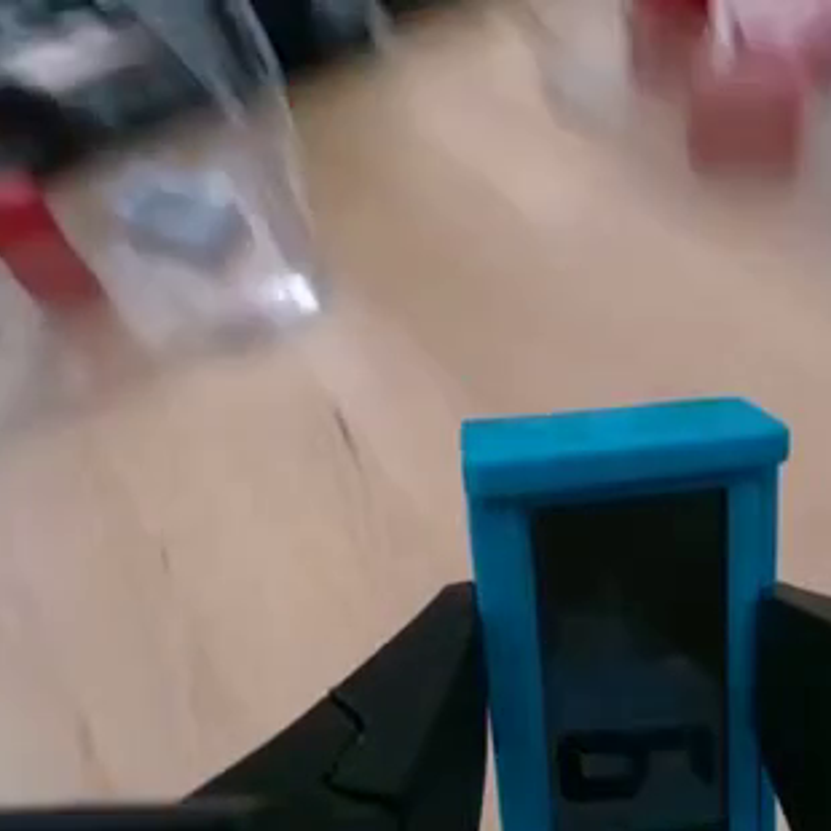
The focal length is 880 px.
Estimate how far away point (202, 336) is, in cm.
41.8
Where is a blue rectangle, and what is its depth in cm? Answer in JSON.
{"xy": [633, 465], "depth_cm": 9.1}
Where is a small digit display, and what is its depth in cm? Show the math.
Position in the image: (628, 550)
Edge pixels: (541, 680), (726, 667)
Size in pixels = √((726 − 541)² + (680 − 667)²) = 185 px
True size ≈ 2.1 cm
Depth = focal length × true size / size in pixels = 880 × 2.1 / 185 = 10.0 cm
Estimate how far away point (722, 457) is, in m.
0.092
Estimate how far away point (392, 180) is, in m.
0.472
